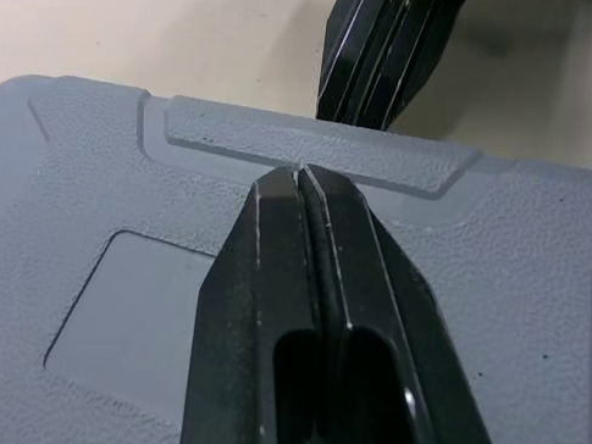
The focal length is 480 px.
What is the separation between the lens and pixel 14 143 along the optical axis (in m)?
0.122

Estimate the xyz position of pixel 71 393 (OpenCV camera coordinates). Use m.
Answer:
(-0.041, 0.031, 0.086)

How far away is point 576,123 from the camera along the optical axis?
0.142 meters

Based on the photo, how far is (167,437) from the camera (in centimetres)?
7.9

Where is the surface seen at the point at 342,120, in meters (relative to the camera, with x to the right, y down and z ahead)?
(0.013, -0.028, 0.131)

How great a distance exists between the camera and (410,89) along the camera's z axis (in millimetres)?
129

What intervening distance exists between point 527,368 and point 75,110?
0.121 meters

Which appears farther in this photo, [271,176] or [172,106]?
[172,106]

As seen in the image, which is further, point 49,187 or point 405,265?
point 49,187

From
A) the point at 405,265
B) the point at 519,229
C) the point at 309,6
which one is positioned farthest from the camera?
the point at 309,6

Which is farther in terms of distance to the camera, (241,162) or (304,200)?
(241,162)

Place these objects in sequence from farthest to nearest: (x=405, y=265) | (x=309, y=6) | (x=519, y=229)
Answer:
(x=309, y=6), (x=519, y=229), (x=405, y=265)

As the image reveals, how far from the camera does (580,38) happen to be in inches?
6.13

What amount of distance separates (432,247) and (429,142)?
0.085 feet

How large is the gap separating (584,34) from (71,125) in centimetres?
16.2

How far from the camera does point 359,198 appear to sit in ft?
0.249

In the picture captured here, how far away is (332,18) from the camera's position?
0.141m

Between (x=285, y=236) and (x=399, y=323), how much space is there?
0.063 feet

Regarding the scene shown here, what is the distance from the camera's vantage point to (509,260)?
0.092m

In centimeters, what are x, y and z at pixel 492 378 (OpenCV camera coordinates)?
(3.3, 2.6, 8.3)

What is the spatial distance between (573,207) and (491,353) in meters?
0.034

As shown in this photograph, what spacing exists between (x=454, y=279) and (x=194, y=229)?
2.12 inches

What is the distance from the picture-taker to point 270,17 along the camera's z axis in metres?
0.179
